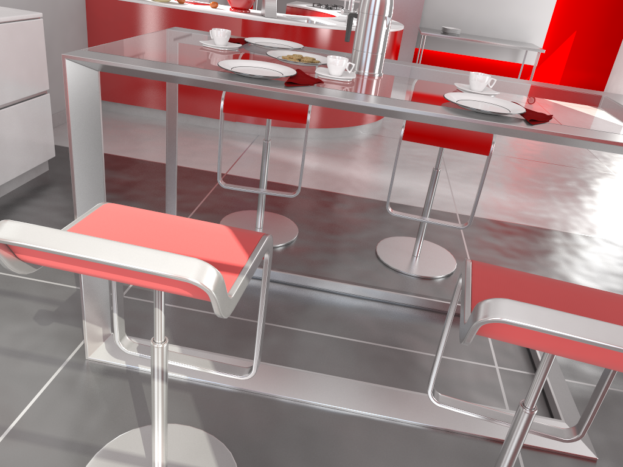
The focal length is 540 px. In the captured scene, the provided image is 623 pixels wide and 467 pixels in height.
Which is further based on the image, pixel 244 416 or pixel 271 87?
pixel 244 416

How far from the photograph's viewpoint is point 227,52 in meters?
1.71

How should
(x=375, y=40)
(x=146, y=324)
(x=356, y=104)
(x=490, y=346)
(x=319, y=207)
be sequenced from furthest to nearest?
(x=319, y=207) → (x=490, y=346) → (x=146, y=324) → (x=375, y=40) → (x=356, y=104)

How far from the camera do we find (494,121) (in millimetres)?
1308

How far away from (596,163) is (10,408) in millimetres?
4896

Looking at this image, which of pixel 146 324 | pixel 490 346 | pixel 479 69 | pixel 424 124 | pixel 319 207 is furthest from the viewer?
pixel 479 69

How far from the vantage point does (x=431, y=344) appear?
2.14 m

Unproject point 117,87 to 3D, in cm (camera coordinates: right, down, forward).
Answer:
(-154, -116, 429)

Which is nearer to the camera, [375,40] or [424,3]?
[375,40]

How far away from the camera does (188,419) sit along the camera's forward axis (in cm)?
165

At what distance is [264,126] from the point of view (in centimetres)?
432

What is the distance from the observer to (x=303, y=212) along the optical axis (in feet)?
10.2

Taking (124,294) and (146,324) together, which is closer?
(146,324)

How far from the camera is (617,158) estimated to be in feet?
16.8

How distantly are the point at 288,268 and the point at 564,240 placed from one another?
1769 millimetres

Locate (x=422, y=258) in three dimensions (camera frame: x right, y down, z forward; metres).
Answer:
(0.57, 0.13, 2.77)

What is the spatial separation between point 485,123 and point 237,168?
98.3 inches

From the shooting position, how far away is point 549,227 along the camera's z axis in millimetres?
3385

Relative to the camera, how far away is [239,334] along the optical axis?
2051 millimetres

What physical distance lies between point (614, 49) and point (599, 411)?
723 centimetres

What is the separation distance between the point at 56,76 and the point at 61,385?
2855 mm

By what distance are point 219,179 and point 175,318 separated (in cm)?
75

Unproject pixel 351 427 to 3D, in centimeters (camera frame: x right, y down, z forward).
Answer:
(13, 61, 170)
